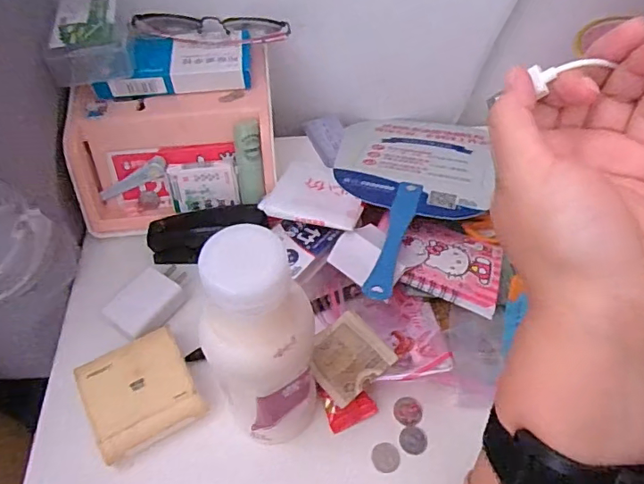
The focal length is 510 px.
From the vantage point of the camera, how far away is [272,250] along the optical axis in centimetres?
22.8

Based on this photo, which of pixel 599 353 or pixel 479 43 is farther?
pixel 479 43

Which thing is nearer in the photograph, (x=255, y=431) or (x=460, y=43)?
(x=255, y=431)

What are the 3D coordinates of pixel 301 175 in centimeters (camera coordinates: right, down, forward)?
(-1.7, -5.8, 44.0)

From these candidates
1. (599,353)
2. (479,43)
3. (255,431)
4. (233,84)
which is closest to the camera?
(599,353)

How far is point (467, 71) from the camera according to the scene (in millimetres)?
513

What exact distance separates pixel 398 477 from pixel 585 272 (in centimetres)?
20.7

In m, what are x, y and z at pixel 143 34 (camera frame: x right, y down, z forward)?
(-0.156, -0.181, 0.443)

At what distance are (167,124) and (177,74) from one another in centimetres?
4.3

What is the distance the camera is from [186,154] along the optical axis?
44.1 cm

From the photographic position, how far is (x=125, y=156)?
1.429 feet

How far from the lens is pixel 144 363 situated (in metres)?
0.36

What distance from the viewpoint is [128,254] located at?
414 millimetres

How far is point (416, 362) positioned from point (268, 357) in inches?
5.18

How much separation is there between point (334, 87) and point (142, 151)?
21.5cm

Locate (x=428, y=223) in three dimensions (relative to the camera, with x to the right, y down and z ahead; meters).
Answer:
(0.092, -0.016, 0.438)

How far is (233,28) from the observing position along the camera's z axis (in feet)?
1.50

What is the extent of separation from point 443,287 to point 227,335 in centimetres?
18.5

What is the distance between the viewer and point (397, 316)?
1.210 feet

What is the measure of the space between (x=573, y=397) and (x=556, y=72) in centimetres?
14.9

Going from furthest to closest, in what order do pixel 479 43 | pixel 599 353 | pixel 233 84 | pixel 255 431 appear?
pixel 479 43 → pixel 233 84 → pixel 255 431 → pixel 599 353

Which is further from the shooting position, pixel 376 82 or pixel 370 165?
pixel 376 82

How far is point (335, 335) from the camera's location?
368 millimetres
